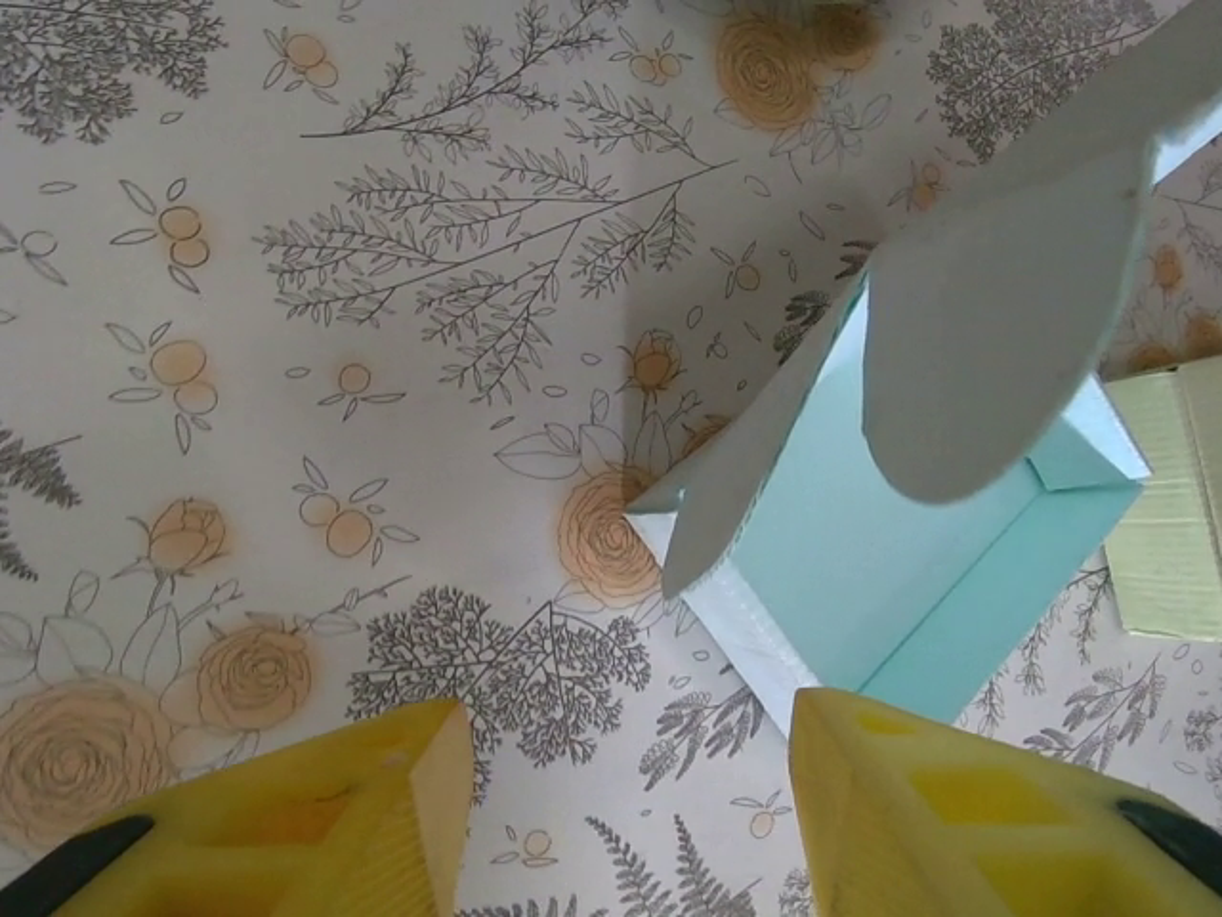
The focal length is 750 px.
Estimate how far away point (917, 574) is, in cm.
26.0
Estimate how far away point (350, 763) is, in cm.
7.3
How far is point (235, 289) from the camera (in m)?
0.196
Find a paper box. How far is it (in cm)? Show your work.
Position in the image: (1165, 558)
Opposite edges: (1163, 371), (1163, 633)
Apparent size = 633 - 371 = 262 px
Real size ≈ 10.0 cm
Distance = focal length × real size / apparent size = 750 × 10.0 / 262 = 28.6 cm
